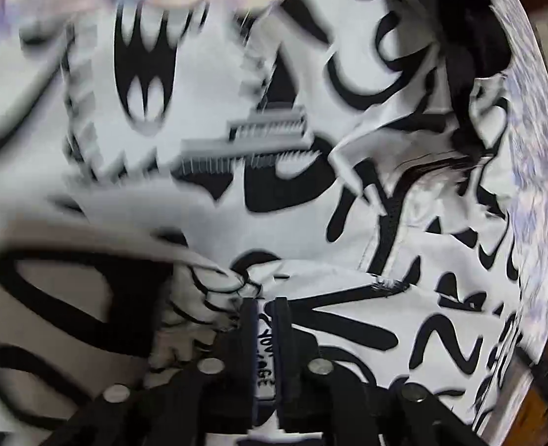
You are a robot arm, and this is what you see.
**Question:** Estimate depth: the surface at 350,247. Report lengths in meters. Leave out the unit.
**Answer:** 0.159

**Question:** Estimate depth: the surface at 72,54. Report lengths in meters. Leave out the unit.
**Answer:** 0.109

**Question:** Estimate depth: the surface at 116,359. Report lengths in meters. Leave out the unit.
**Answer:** 0.110

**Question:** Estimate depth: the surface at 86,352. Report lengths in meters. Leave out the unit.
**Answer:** 0.106

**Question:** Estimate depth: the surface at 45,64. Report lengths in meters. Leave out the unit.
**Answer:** 0.103

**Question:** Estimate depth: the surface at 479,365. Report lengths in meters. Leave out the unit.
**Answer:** 0.210

